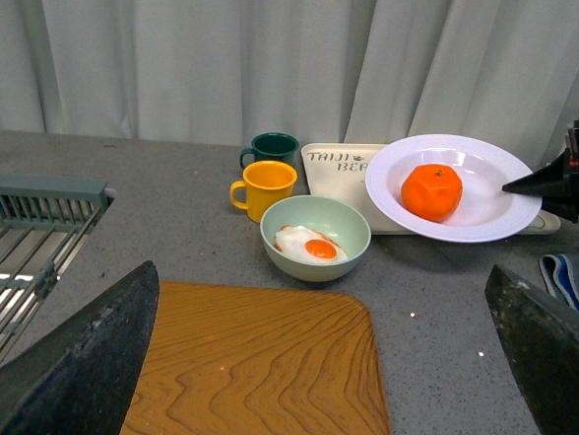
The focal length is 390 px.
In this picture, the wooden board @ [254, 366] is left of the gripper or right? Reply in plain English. My answer: left.
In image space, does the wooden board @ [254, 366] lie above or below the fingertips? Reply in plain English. The wooden board @ [254, 366] appears below the fingertips in the picture.
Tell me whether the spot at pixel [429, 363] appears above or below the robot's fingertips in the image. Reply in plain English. The spot at pixel [429, 363] appears below the robot's fingertips in the image.
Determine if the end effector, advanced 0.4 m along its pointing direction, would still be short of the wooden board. Nope
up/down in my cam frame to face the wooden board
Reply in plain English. I'd say down.
